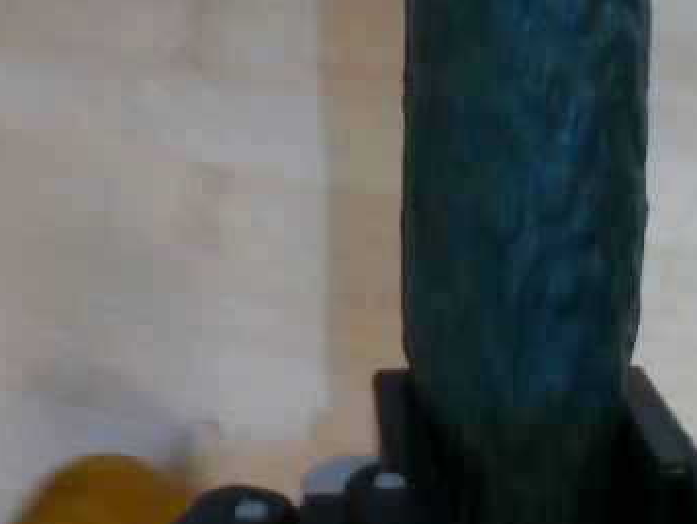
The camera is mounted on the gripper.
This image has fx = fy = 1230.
Prompt: In this image, is the cucumber near (x=524, y=185) over 300 mm away from the camera? Write 1 for yes and 0 for no.
Response: 0

Prompt: Now find how far point (x=379, y=175) is from the cucumber near (x=524, y=185).
Response: about 178 mm

Prompt: Compute the depth of point (x=281, y=463) in camera coordinates.
Response: about 322 mm

